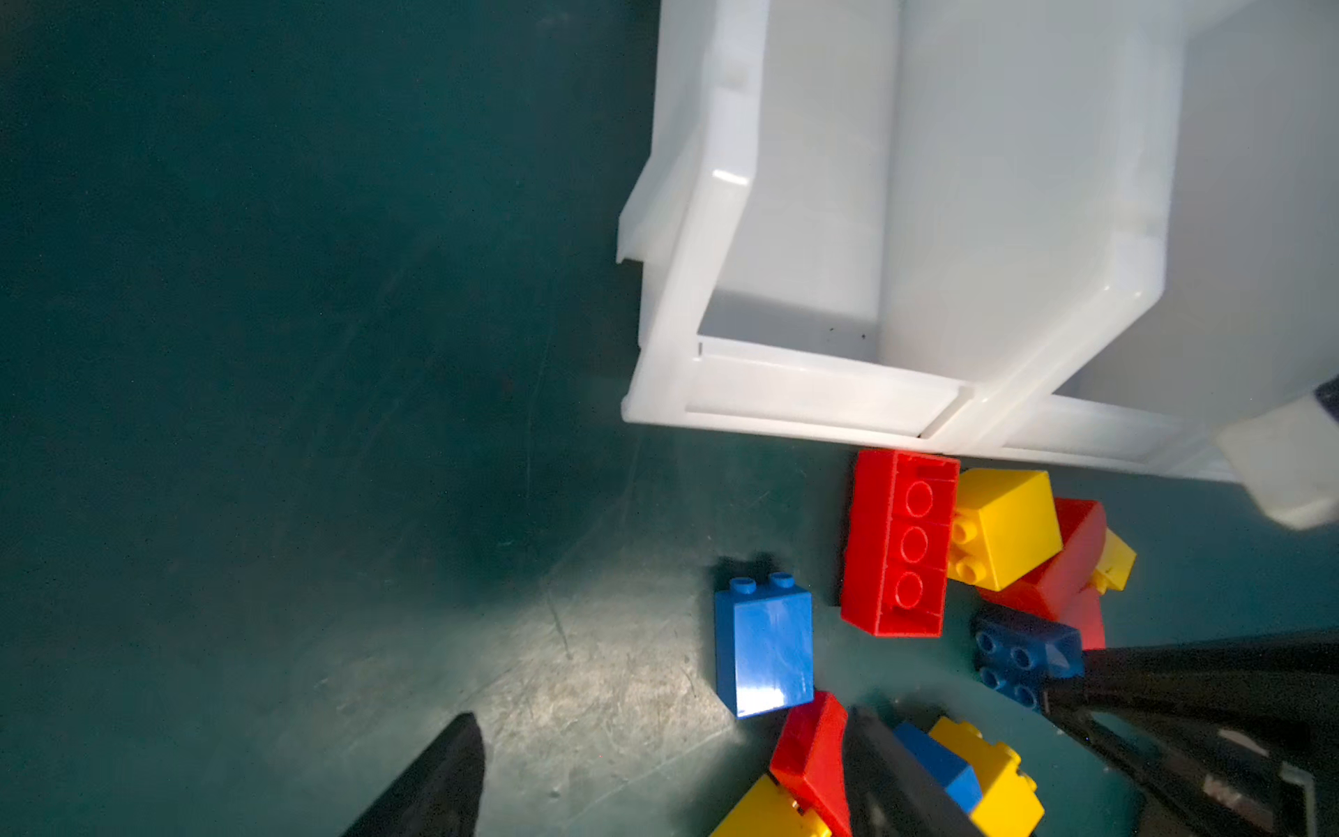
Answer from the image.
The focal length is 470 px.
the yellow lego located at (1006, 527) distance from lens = 18.2 cm
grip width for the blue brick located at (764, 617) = 3.5 cm
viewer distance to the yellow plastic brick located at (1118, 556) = 21.0 cm
